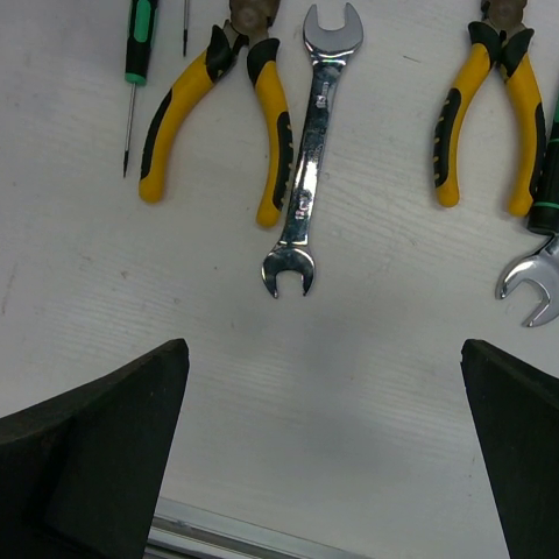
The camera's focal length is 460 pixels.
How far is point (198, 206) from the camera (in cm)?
24.5
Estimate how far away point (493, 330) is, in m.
0.252
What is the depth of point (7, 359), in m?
0.248
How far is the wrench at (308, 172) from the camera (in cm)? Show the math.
Real size ≈ 12.8 cm
Edge pixels: (291, 270), (333, 31)
Size in the image = √((333 − 291)² + (270 − 31)²) = 243 px
Distance from the camera = focal length × real size ÷ size in the image = 460 × 12.8 ÷ 243 = 24.2 cm
